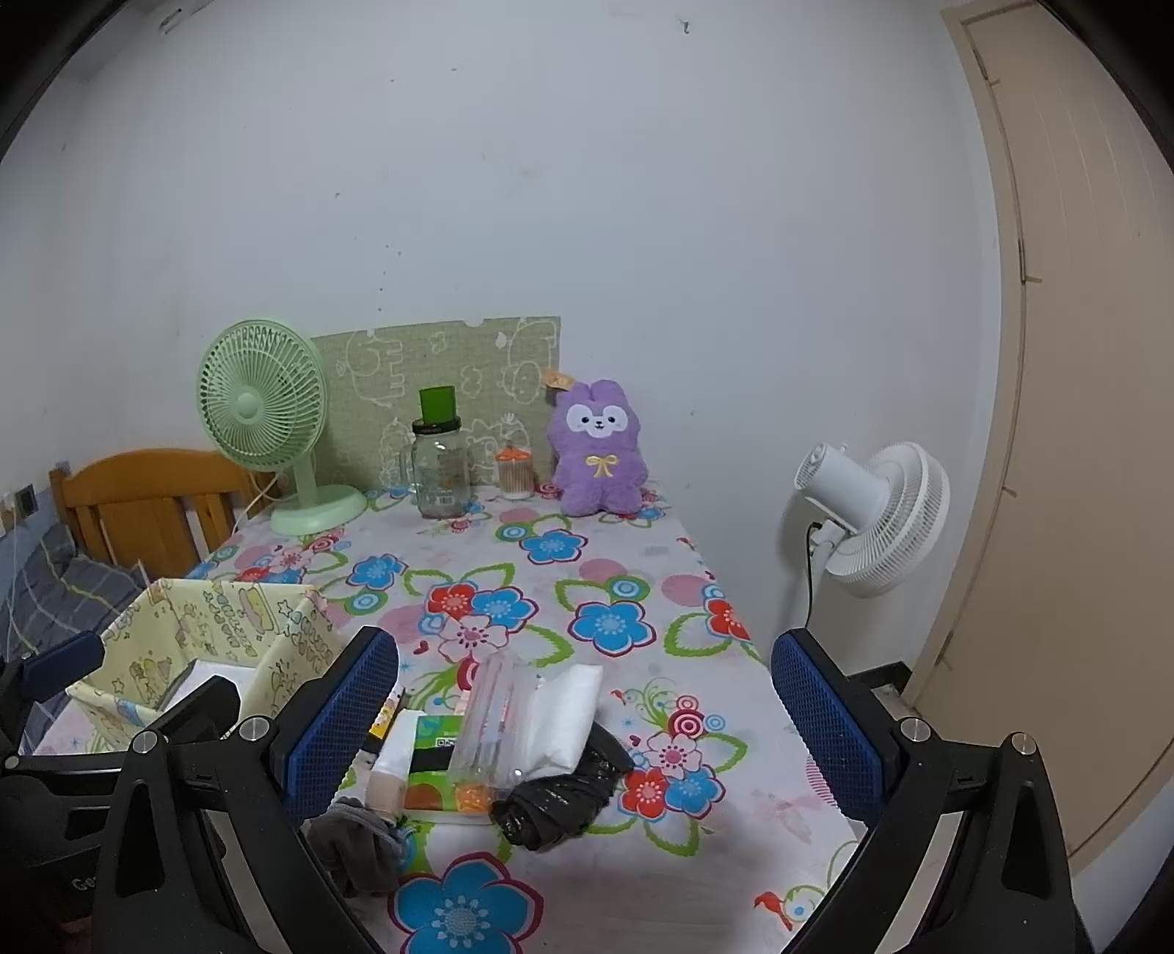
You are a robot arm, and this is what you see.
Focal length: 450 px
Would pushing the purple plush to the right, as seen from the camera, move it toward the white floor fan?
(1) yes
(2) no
(1)
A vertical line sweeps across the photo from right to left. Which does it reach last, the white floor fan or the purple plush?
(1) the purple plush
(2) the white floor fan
(1)
